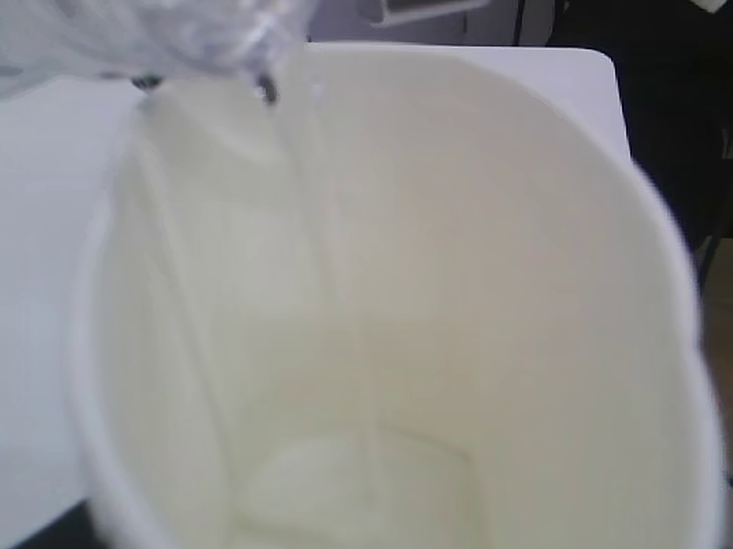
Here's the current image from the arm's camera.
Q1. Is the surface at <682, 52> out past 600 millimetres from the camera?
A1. Yes.

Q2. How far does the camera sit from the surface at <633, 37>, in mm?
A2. 1100 millimetres.

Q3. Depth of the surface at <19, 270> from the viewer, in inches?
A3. 16.5 inches.

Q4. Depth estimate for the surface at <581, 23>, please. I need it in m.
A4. 1.180 metres.

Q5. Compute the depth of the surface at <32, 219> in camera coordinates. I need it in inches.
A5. 18.0 inches.

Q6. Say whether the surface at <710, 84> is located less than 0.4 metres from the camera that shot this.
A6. No.

